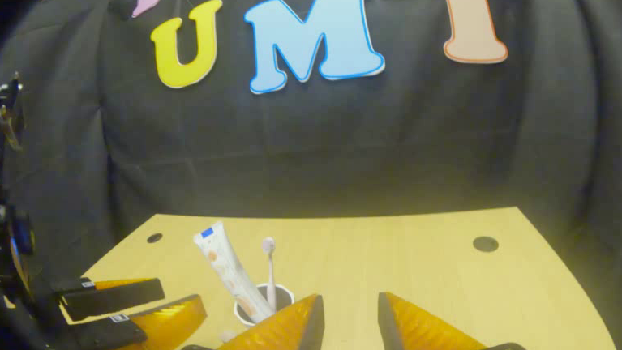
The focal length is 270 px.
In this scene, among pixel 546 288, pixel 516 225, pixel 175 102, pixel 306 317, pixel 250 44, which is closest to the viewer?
pixel 306 317

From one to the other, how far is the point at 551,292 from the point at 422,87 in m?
0.512

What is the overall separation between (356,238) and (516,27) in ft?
2.179

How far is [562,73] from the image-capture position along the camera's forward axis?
334 mm

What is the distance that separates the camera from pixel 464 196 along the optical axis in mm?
544

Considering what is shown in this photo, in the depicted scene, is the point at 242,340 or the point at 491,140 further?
the point at 491,140

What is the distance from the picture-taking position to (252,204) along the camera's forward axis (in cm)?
77.8

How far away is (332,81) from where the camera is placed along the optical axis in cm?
55.7

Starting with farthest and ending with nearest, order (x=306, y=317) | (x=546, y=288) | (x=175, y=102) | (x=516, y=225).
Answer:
(x=175, y=102)
(x=516, y=225)
(x=546, y=288)
(x=306, y=317)

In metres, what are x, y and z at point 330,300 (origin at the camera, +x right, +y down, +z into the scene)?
(0.024, 0.227, 0.370)

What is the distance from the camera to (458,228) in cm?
48.2

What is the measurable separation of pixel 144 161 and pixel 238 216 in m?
0.464

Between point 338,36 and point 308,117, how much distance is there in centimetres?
22.9

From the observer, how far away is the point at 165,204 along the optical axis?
0.904 m

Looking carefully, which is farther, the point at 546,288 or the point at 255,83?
the point at 255,83

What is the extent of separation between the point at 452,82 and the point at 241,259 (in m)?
0.625

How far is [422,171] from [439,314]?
367 mm

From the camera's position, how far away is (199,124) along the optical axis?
2.461 feet

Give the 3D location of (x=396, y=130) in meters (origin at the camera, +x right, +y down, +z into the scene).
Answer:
(0.184, -0.112, 0.542)

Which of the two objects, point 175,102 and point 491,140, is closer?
point 491,140

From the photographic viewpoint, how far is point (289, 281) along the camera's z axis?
437 millimetres

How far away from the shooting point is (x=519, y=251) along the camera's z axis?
0.352 meters

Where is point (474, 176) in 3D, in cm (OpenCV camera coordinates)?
(37.5, 0.0, 51.9)
